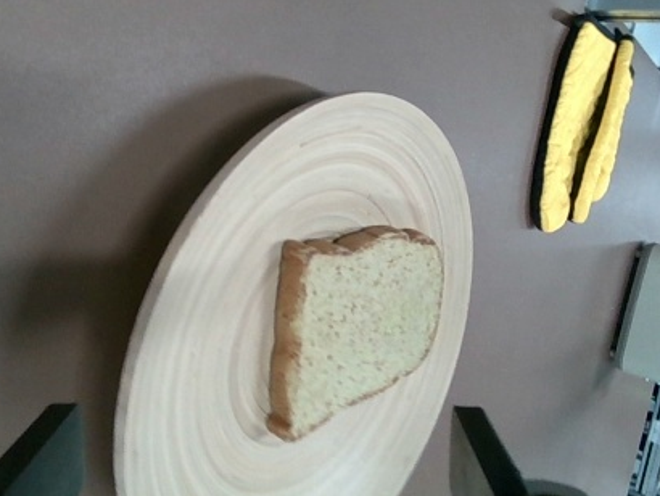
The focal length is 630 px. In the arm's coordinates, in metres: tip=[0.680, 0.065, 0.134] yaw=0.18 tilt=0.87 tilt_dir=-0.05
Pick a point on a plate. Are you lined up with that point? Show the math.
Plate: pixel (206, 459)
Spot straight below the gripper: (23, 307)
Error right in the picture ≈ 0.073 m
Error up in the picture ≈ -0.105 m
Picture right, in the arm's axes = (cos(yaw), sin(yaw)) = (cos(0.18), sin(0.18)) = (0.984, 0.179)
Picture up, in the arm's axes = (-sin(yaw), cos(yaw)) = (-0.179, 0.984)
Move = error right × picture right + error up × picture up = 0.073 × (0.984, 0.179) + (-0.105) × (-0.179, 0.984) = (0.091, -0.090) m
Goal = tip + move = (0.680, 0.065) + (0.091, -0.090) = (0.771, -0.025) m
Distance to move = √(0.091² + (-0.090)²) = 0.128 m
Lined up (within 0.02 m)? 0.128 ≥ 0.02, so no
